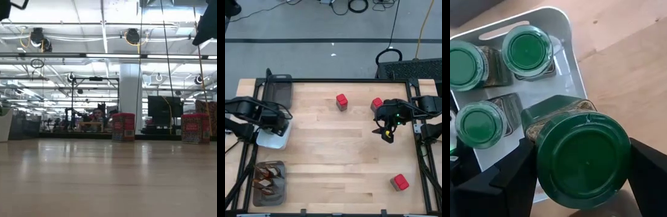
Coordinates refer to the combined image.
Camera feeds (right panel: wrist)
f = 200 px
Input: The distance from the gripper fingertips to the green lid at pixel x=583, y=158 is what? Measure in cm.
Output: 2.1 centimeters
